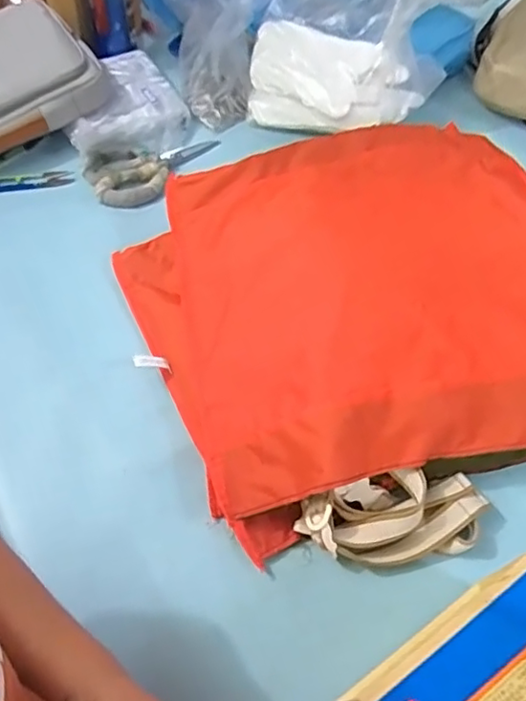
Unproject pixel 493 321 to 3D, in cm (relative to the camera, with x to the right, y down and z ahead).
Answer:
(21.5, -2.4, 59.0)

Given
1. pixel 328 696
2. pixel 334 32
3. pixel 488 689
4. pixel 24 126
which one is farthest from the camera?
pixel 334 32

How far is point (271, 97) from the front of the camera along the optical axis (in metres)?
0.864

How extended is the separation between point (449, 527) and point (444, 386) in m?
0.129

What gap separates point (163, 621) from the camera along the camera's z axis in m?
0.516

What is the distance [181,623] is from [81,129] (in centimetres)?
61.5

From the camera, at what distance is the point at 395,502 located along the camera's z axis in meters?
0.571

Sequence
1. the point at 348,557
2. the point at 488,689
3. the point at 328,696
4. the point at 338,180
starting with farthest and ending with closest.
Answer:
the point at 338,180 → the point at 348,557 → the point at 328,696 → the point at 488,689

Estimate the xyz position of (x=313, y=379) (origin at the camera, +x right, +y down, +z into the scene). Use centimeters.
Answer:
(4.3, 2.8, 54.4)

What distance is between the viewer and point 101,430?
24.48 inches

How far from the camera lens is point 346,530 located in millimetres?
548

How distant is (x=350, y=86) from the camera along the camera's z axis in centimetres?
82.4

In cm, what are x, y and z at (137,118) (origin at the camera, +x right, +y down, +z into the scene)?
(-17.2, -30.9, 81.1)

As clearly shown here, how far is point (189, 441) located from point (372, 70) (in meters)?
0.549

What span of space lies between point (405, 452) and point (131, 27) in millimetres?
719

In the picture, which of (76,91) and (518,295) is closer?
(518,295)

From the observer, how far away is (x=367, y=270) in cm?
57.9

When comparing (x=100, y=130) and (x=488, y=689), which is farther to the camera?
(x=100, y=130)

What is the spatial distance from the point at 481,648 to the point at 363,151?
1.602 feet

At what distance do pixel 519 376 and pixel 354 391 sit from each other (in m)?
0.165

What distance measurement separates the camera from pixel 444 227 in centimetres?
61.2

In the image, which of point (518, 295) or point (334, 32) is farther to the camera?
point (334, 32)

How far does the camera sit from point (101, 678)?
0.311 metres
